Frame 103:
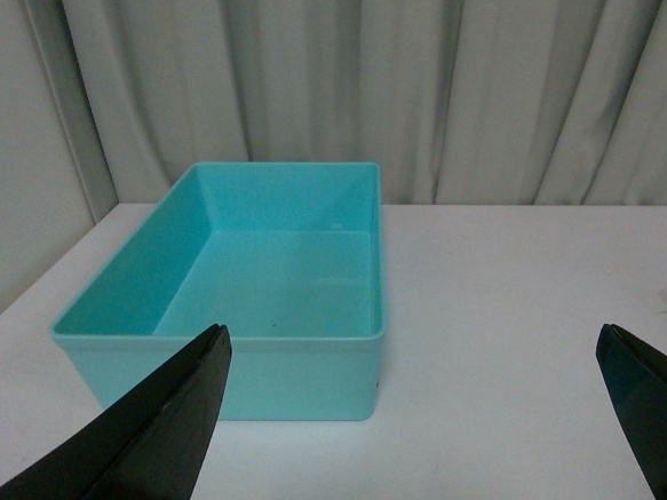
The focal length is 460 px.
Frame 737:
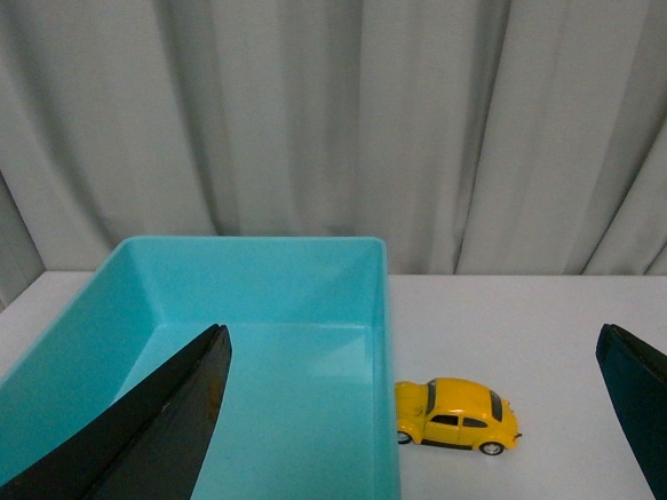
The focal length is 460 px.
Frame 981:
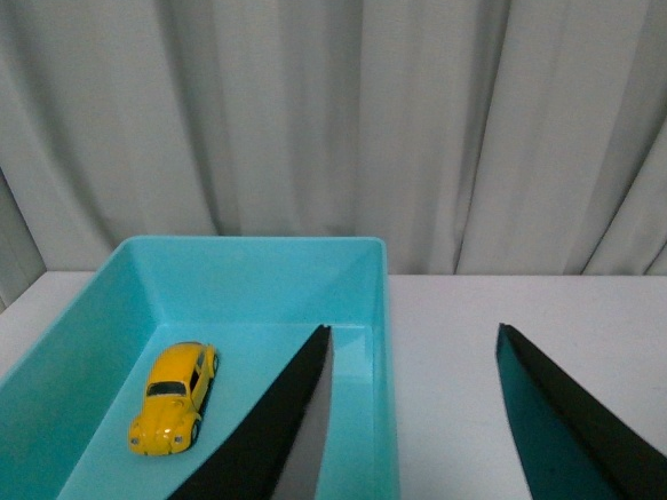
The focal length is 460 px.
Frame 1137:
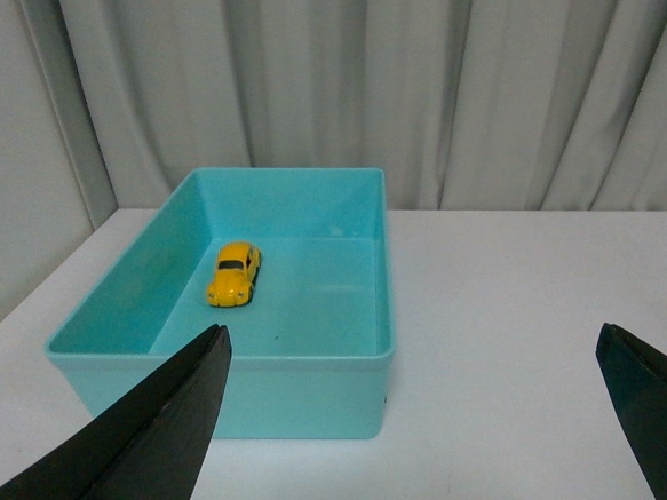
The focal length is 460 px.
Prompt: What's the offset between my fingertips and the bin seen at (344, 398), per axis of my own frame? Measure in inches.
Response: left by 1 in, down by 8 in, forward by 6 in

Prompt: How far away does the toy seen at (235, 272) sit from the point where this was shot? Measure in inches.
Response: 19 in

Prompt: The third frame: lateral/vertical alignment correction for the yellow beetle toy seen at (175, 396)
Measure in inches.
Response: left by 6 in, down by 9 in

